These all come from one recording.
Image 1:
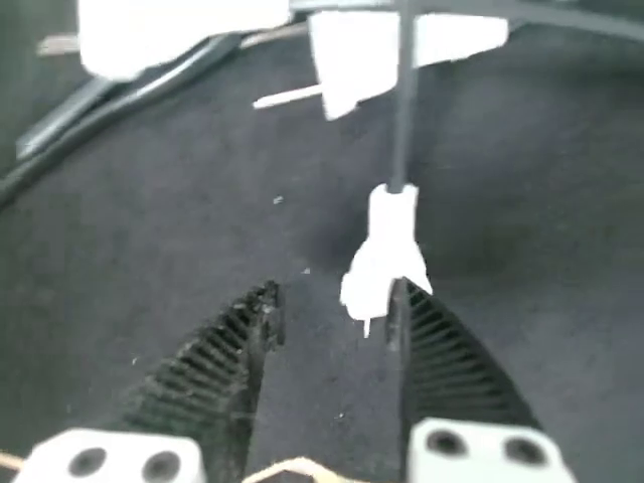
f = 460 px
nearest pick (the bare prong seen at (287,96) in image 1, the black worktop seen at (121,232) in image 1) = The bare prong
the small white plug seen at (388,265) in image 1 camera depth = 0.116 metres
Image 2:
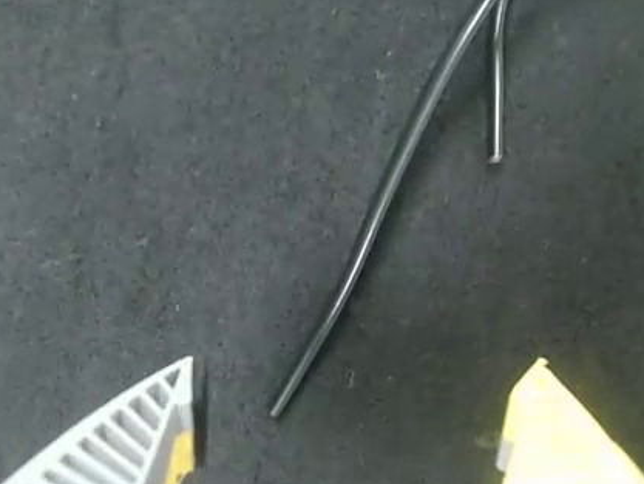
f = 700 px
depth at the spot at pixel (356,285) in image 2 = 0.178 metres
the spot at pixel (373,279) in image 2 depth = 0.179 metres
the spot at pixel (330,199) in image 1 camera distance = 0.121 metres
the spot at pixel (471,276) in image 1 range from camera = 0.131 metres
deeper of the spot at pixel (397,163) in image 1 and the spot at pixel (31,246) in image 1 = The spot at pixel (31,246) in image 1
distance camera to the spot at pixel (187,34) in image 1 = 0.090 metres
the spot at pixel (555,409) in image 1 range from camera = 0.155 metres
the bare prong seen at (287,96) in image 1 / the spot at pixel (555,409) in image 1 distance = 0.135 metres
